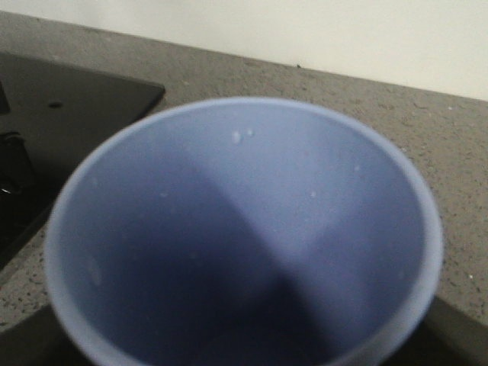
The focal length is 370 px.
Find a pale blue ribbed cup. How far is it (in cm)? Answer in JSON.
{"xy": [236, 232], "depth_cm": 14.4}
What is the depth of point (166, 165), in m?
0.12
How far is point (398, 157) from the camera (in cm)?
10.3
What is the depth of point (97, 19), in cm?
43.3
